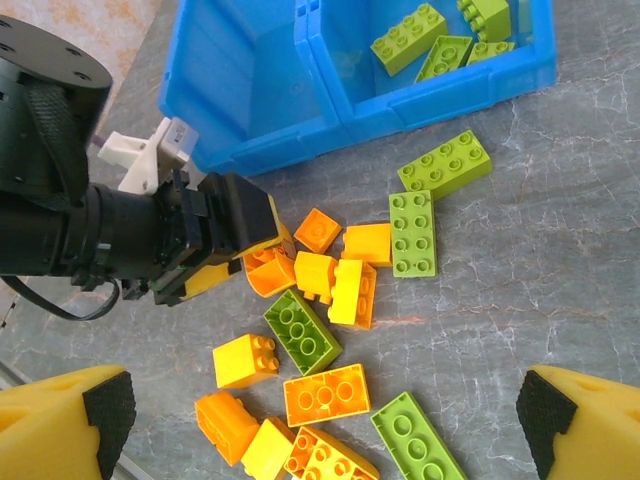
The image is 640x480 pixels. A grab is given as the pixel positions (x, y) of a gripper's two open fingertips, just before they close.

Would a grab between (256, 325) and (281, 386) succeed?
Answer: Yes

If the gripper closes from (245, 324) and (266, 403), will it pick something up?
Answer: Yes

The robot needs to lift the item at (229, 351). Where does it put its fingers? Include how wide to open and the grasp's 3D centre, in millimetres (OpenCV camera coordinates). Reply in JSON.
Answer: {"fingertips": [[249, 331], [259, 395]], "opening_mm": 55, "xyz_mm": [-59, 106, 329]}

